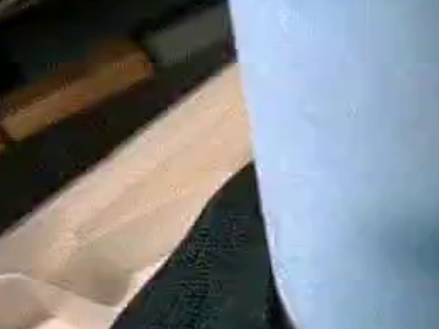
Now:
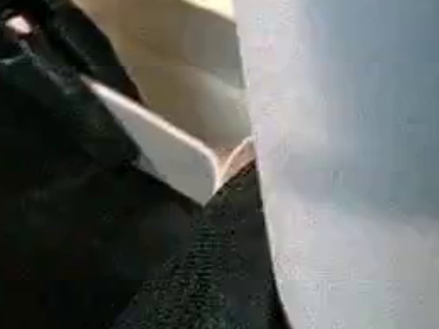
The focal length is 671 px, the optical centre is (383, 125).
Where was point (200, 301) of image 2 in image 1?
on the gripper
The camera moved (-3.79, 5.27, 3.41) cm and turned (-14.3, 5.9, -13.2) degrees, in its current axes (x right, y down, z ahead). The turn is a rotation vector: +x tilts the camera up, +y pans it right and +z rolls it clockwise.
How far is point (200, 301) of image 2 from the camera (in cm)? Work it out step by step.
In image 1: it moves with the camera, so can't triangulate
Depth by eye ≈ 6.9 cm
